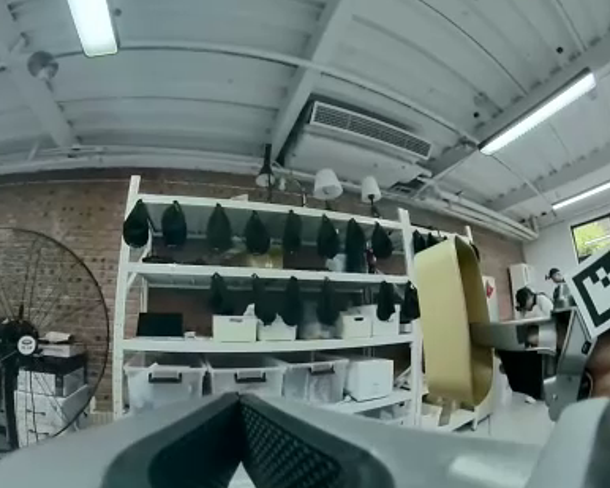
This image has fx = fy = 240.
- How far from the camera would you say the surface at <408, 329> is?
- 171.8 centimeters
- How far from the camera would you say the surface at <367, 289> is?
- 222.0 centimeters
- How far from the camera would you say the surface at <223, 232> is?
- 123.7 centimeters
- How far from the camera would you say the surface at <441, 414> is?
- 166.6 centimeters
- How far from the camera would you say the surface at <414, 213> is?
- 288.3 centimeters
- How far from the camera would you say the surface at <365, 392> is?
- 137.7 centimeters
